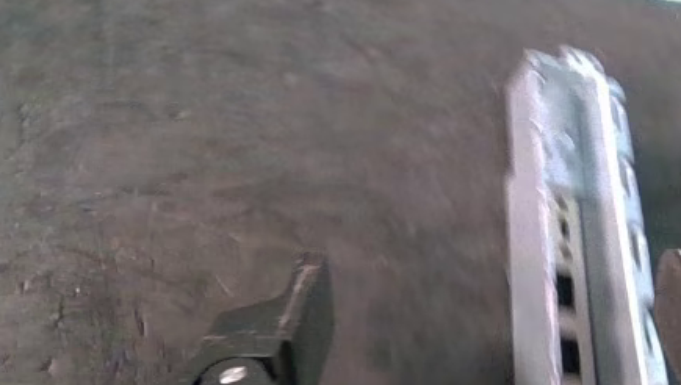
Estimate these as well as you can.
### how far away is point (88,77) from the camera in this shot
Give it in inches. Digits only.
7.8

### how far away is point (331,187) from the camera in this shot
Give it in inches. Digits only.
7.8

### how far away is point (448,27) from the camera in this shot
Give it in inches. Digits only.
9.5

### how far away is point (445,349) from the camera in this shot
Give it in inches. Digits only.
7.2

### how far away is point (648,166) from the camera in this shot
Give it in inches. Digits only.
9.3

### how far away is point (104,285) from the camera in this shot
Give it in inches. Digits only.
6.8

